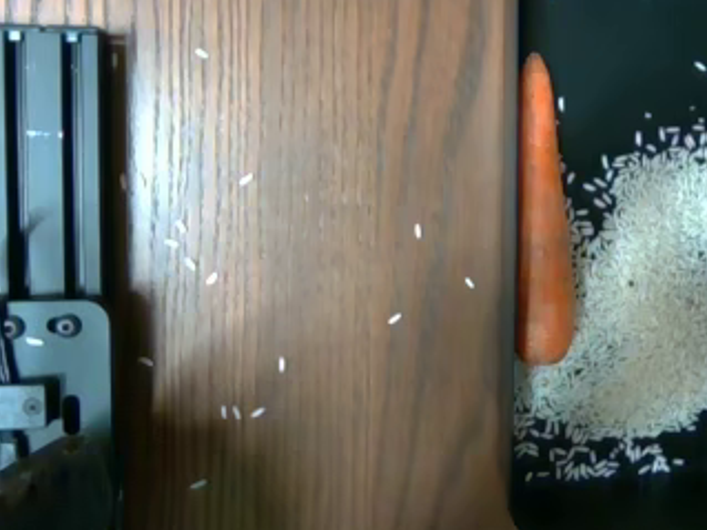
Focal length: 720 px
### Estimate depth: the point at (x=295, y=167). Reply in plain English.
Approximately 31.5 centimetres.

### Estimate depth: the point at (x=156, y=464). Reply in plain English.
Approximately 32.9 centimetres.

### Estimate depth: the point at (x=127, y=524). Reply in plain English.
Approximately 33.2 centimetres.

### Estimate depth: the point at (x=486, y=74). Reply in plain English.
Approximately 31.5 centimetres.

